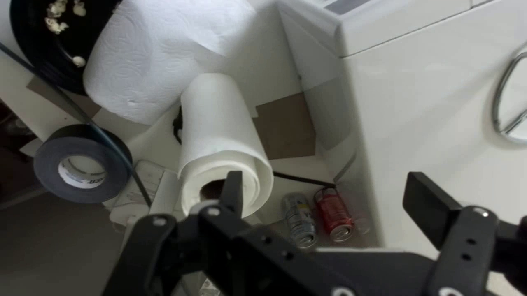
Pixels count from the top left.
Prompt: Does the tape roll near (x=81, y=171) or the paper towel roll near (x=222, y=149) sit farther from the camera? Use a full sentence.
Response: Ranking the tape roll near (x=81, y=171) and the paper towel roll near (x=222, y=149) by depth, the farther comes out as the tape roll.

Prompt: In the real world, how wide is the tape roll near (x=81, y=171)? Measure in metres. Tell me briefly.
Response: The width of the tape roll near (x=81, y=171) is 0.148 m.

Prompt: How far does the paper towel roll near (x=222, y=149) sit from the tape roll near (x=81, y=171)? Measure in metres. Use a full sentence.
Response: Measured in 3D, the distance from the tape roll near (x=81, y=171) to the paper towel roll near (x=222, y=149) is 0.435 m.

